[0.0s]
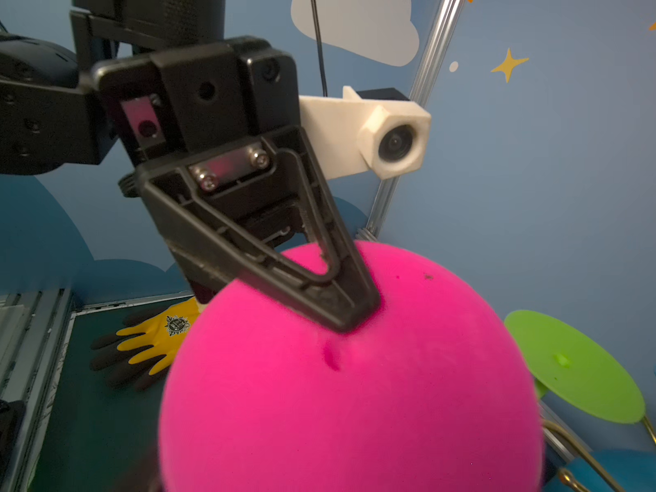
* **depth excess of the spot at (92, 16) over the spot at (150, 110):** 20 millimeters.
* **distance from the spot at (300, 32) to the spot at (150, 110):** 538 millimeters.
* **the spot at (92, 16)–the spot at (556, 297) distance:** 661 millimeters.
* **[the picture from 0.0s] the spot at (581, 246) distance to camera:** 472 millimeters.
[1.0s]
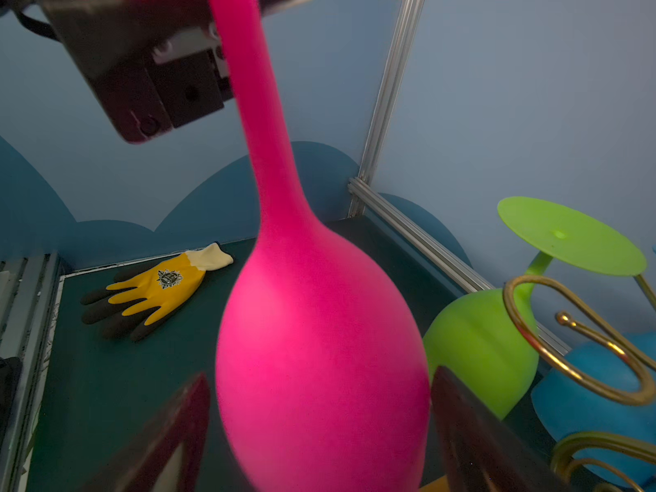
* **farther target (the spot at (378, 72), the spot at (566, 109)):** The spot at (378, 72).
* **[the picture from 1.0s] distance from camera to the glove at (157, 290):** 475 millimeters.
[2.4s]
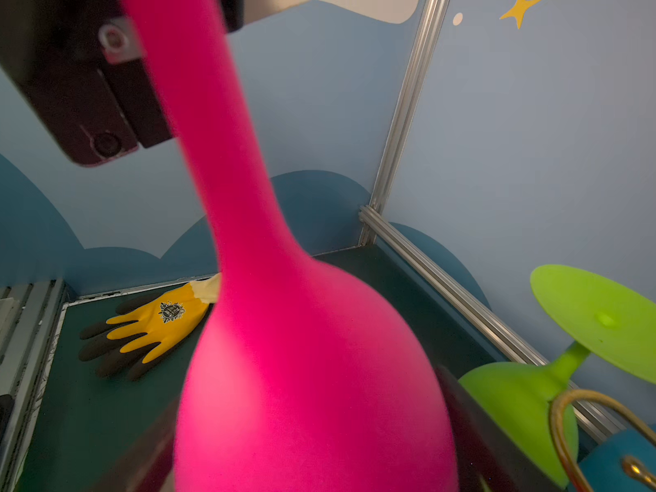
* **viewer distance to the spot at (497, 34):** 509 millimeters.
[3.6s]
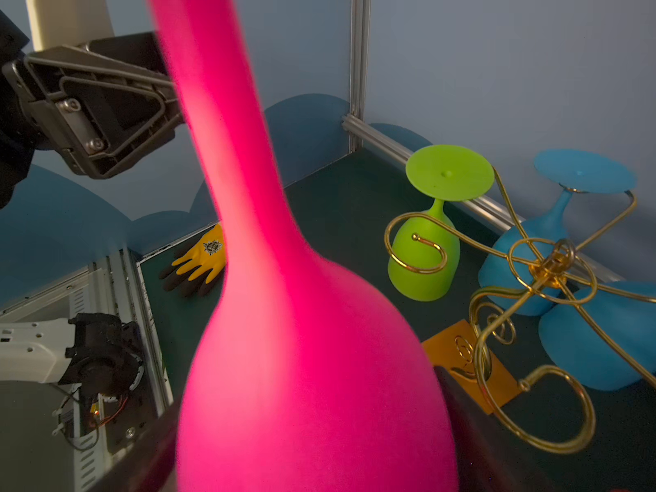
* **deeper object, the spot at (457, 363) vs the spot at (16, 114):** The spot at (457, 363).
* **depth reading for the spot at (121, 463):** 67 millimeters.
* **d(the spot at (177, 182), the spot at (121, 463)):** 721 millimeters.
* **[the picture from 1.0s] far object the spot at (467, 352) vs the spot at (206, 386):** The spot at (467, 352).
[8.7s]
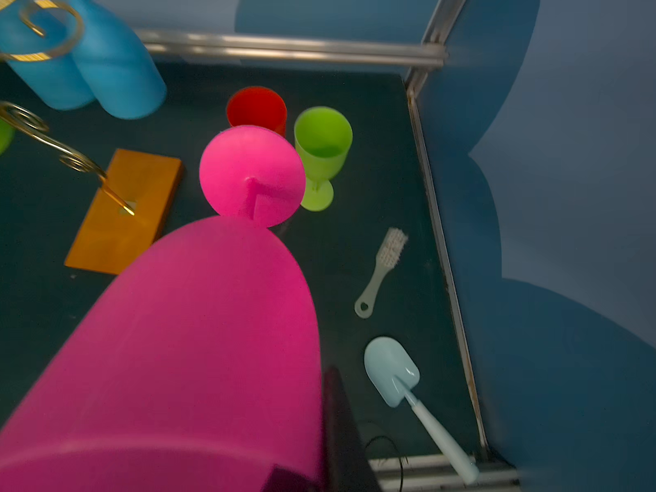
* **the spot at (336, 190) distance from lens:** 544 millimeters.
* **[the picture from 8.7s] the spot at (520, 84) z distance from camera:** 398 millimeters.
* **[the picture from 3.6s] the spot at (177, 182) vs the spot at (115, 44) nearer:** The spot at (115, 44).
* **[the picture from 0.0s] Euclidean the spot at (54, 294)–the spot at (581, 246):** 963 millimeters.
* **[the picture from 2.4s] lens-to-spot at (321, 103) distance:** 596 millimeters.
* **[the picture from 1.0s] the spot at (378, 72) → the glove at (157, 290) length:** 677 millimeters.
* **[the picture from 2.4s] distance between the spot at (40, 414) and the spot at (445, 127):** 837 millimeters.
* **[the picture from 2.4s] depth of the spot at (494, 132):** 540 millimeters.
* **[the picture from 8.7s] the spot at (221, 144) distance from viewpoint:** 159 millimeters.
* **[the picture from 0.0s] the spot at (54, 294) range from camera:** 525 millimeters.
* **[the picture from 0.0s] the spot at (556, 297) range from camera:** 508 millimeters.
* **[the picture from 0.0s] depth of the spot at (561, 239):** 493 millimeters.
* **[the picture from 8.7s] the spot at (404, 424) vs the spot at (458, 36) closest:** The spot at (404, 424).
